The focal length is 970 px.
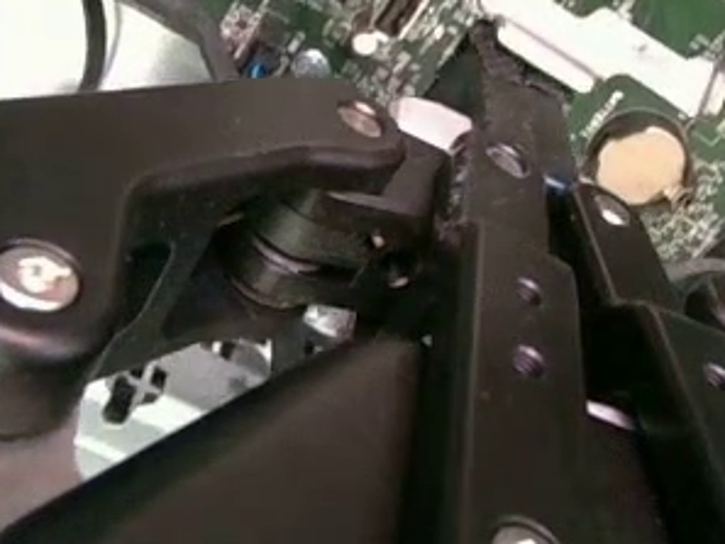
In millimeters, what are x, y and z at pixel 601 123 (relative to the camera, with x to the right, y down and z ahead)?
(52, -32, 206)

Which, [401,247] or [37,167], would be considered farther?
[401,247]

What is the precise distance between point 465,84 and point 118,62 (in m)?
0.10

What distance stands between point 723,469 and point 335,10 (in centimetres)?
13.8

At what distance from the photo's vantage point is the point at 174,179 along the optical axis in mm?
90

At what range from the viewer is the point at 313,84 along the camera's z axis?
11.4 cm

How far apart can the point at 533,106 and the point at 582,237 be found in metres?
0.04

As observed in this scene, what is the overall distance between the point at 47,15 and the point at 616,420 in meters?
0.17

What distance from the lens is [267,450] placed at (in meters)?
0.07

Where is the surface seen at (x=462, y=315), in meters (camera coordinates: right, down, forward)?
(0.009, 0.004, 0.085)

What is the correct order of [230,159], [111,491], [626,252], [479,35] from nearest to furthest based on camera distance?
[111,491] < [230,159] < [626,252] < [479,35]

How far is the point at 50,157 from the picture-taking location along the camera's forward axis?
8.3 centimetres

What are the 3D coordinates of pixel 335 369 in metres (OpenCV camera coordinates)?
(-0.002, 0.008, 0.082)

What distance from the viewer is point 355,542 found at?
69mm

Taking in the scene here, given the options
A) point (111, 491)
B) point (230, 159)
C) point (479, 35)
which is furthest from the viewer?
point (479, 35)

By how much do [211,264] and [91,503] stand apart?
0.05 m

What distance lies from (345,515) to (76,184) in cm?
3.5

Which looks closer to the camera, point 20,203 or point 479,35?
point 20,203

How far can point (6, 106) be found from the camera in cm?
8.5

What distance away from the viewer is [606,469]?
0.285 ft

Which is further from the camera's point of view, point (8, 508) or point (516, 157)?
point (516, 157)

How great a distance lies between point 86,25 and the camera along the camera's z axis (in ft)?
0.67

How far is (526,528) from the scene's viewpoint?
0.07 metres
